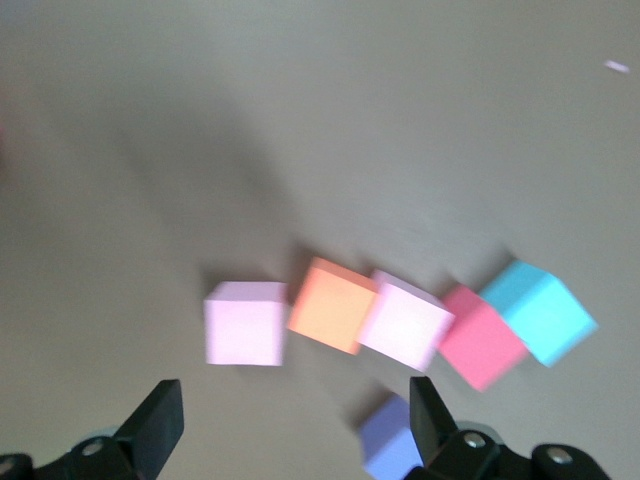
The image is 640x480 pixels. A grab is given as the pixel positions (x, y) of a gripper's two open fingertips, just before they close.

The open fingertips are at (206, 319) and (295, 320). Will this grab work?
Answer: Yes

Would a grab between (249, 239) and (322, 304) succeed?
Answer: No

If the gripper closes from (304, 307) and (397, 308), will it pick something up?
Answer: No

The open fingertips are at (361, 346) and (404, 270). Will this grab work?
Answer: Yes

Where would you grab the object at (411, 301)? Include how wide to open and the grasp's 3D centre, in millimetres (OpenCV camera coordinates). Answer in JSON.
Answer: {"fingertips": [[358, 349], [392, 268]], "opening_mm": 85, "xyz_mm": [50, 64, 366]}

